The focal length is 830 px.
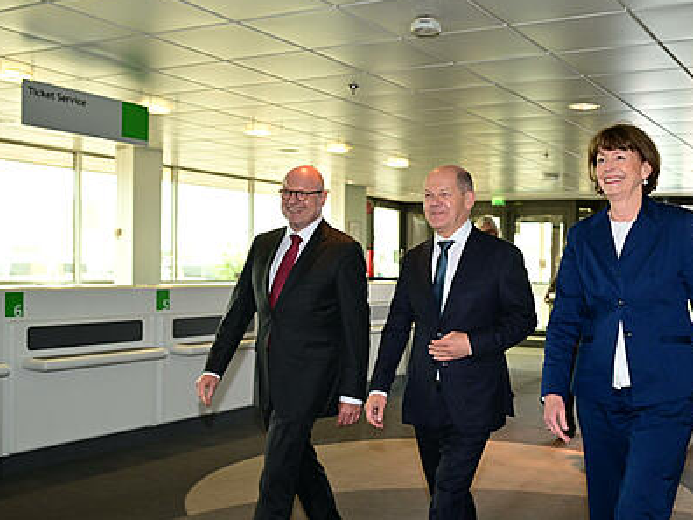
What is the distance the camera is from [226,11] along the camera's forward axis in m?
5.92

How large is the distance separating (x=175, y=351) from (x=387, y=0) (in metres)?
3.37

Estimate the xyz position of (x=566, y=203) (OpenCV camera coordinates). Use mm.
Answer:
(4744, -1221, 17553)

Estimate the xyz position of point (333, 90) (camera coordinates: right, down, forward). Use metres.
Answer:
(-0.11, -1.64, 8.19)

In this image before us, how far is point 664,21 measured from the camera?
547 centimetres

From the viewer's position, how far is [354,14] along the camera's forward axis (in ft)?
19.1

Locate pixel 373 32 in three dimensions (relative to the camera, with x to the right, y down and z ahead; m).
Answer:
(0.21, -1.67, 6.20)

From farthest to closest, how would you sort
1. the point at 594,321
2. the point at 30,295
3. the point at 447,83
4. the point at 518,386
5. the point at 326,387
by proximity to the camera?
1. the point at 518,386
2. the point at 447,83
3. the point at 30,295
4. the point at 326,387
5. the point at 594,321

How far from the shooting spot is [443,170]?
3.19 meters

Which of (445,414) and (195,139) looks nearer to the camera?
(445,414)

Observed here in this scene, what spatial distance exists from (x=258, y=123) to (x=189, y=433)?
4362 millimetres

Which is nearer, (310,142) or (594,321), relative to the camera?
(594,321)

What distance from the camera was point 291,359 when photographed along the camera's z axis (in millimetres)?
3327

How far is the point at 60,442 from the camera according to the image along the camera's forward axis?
616 centimetres

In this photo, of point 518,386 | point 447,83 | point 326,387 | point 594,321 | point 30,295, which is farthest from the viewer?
point 518,386

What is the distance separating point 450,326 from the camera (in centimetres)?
307

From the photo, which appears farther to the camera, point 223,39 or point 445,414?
point 223,39

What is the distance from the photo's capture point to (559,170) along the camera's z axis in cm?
1321

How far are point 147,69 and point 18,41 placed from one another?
1072mm

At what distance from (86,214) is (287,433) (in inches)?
484

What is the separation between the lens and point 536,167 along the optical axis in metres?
13.0

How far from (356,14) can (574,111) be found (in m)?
3.54

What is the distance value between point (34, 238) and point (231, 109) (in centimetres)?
627
